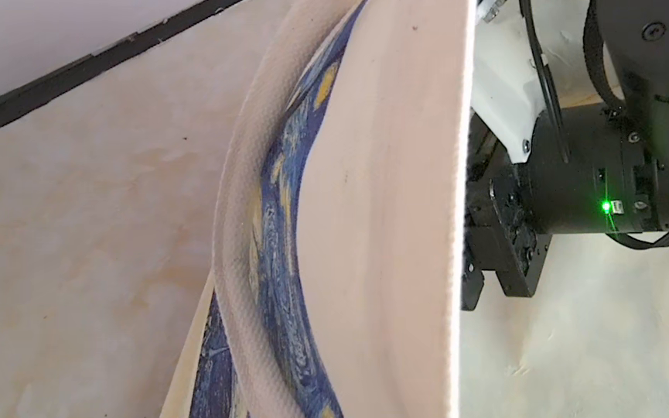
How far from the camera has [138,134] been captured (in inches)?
18.16

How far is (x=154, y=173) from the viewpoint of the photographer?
1.465ft

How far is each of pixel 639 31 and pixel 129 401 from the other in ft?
1.212

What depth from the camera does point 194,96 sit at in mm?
474

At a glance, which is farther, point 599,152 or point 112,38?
point 112,38

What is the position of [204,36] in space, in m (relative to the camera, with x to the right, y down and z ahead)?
(-0.111, -0.146, 0.497)

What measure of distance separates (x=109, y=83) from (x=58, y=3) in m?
0.067

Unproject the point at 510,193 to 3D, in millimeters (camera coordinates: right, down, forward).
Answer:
(77, -7, 215)

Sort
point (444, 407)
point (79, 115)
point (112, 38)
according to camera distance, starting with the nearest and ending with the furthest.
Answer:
point (444, 407), point (79, 115), point (112, 38)

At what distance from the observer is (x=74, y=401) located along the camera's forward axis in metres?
0.383

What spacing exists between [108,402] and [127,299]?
0.066 meters

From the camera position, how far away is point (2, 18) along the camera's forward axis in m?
0.456

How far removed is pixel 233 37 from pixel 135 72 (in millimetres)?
87

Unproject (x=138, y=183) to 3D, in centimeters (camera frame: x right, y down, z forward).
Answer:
(-14.8, -1.9, 44.4)

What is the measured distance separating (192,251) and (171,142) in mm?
93

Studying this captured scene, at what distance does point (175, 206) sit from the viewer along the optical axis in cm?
43.5

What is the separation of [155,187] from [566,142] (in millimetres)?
333

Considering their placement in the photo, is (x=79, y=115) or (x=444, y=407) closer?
(x=444, y=407)

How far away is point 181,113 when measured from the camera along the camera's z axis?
0.468 m

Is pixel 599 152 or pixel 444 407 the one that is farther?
pixel 599 152

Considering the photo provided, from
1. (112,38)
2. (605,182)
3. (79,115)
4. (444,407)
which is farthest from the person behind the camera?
(112,38)

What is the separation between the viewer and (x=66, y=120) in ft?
1.538

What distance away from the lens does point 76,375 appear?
1.279 feet
